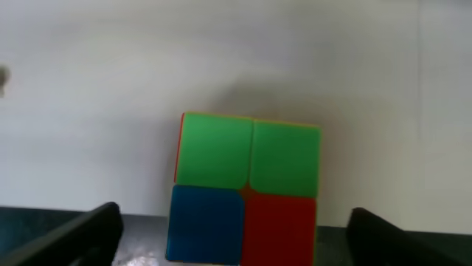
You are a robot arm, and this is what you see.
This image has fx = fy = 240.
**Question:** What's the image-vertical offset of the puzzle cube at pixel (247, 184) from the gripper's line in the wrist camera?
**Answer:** 0.4 inches up.

